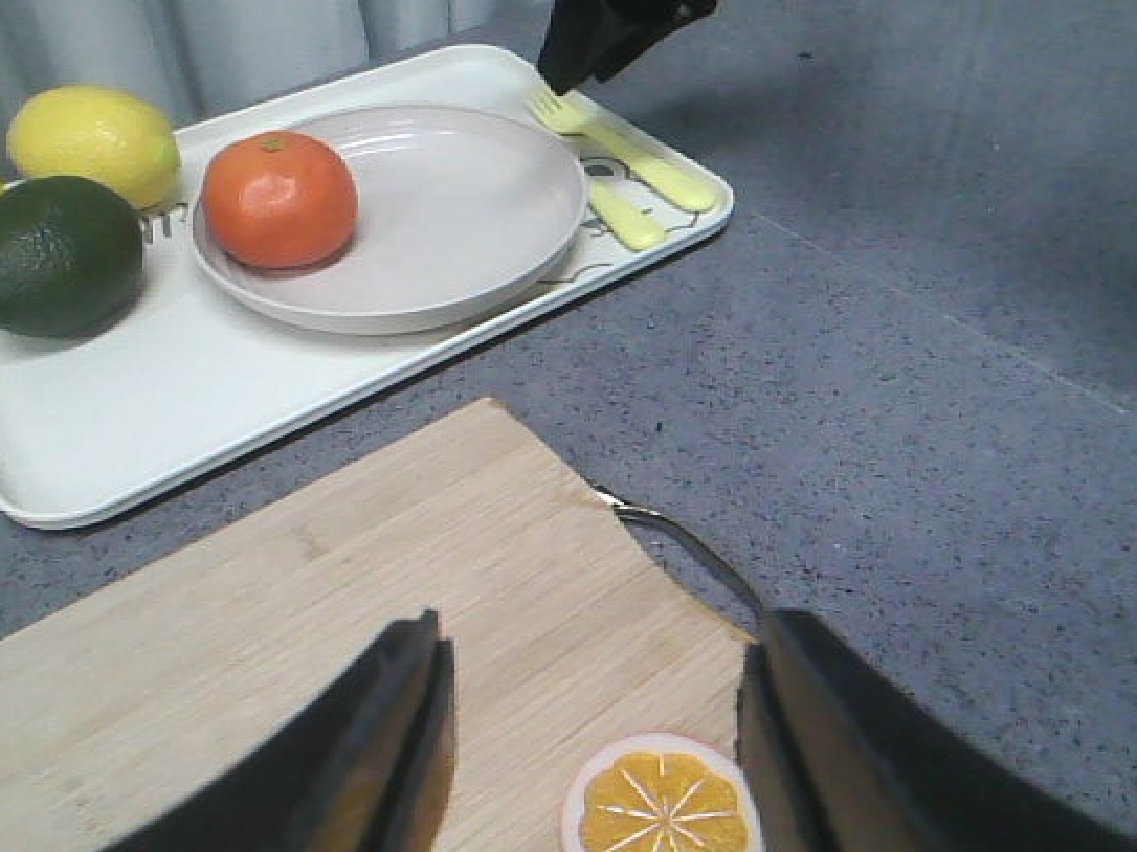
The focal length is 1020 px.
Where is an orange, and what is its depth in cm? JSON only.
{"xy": [277, 191], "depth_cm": 47.6}
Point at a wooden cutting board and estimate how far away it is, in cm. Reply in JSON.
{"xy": [82, 725], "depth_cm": 32.4}
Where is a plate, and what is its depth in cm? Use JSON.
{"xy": [474, 197], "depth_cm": 56.8}
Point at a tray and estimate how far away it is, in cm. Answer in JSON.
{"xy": [78, 432], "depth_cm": 43.5}
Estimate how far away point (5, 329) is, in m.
0.45
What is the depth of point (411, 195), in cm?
57.1
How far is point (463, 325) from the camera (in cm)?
48.2
